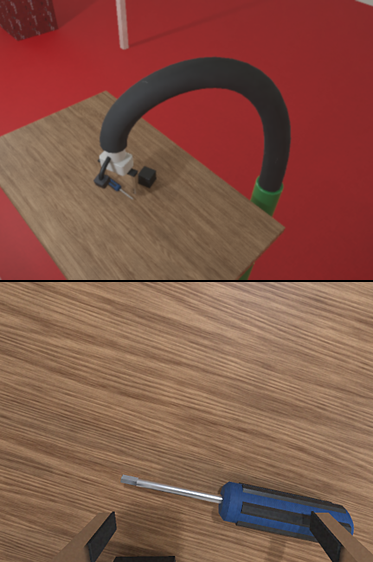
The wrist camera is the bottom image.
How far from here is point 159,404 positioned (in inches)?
4.68

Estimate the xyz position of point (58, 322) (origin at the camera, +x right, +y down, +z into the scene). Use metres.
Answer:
(-0.072, -0.057, 0.118)

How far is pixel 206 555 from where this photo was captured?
13.6cm

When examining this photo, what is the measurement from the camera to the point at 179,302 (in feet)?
0.348

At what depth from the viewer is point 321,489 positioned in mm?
115

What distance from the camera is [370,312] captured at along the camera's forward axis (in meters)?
0.093

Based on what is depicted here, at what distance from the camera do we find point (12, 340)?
4.88 inches

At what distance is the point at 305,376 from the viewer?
0.104 meters

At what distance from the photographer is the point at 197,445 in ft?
0.396

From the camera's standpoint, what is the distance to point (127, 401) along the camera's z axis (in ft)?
0.399

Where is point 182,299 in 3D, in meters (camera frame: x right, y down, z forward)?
(-0.001, -0.067, 0.106)

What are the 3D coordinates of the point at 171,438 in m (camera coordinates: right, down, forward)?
(-0.009, 0.011, 0.122)

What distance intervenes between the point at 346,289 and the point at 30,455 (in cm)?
21.5
